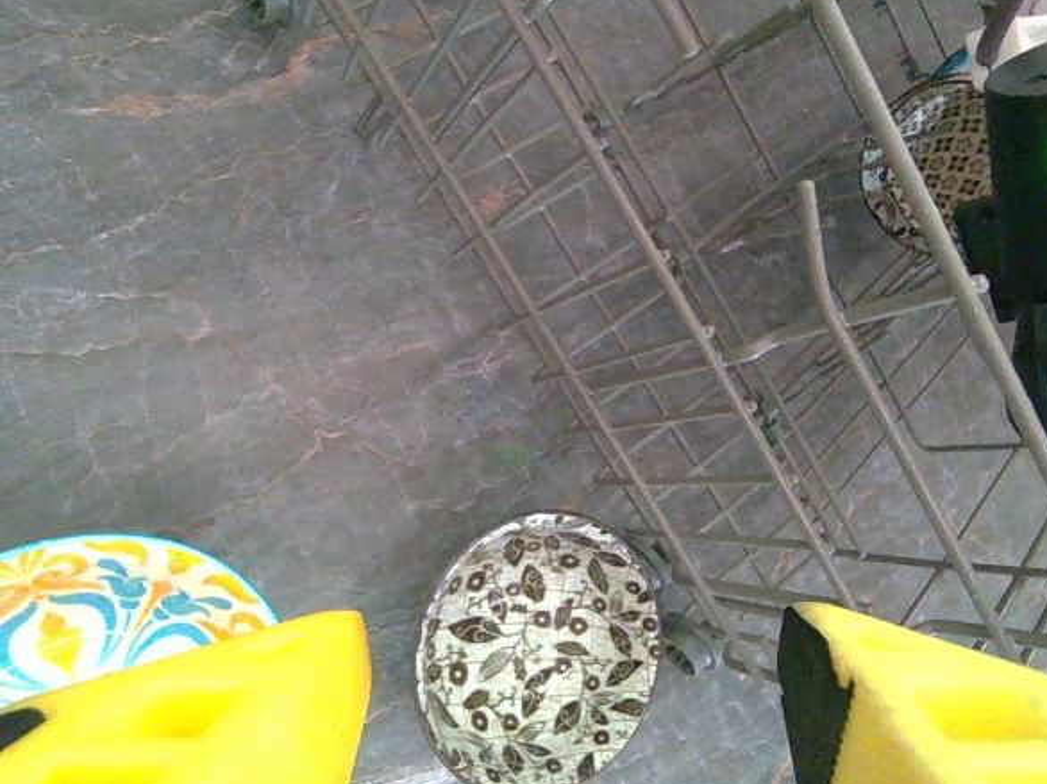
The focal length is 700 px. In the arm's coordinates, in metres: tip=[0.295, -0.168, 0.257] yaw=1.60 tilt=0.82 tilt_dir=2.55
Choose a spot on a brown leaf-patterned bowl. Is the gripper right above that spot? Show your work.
Brown leaf-patterned bowl: pixel (538, 649)
Spot straight below the gripper: (276, 556)
Error right in the image ≈ 0.121 m
Error up in the image ≈ -0.048 m
Image right, in the arm's axes = (cos(yaw), sin(yaw)) = (cos(1.60), sin(1.60)) = (-0.029, 1.000)
Image up, in the arm's axes = (-sin(yaw), cos(yaw)) = (-1.000, -0.029)
Move = error right · image right + error up · image up = 0.121 · (-0.029, 1.000) + (-0.048) · (-1.000, -0.029) = (0.044, 0.122) m
New position = tip + move = (0.295, -0.168) + (0.044, 0.122) = (0.339, -0.046) m
Distance to move = √(0.044² + 0.122²) = 0.130 m
Lined up (within 0.02 m)? 0.130 ≥ 0.02, so no
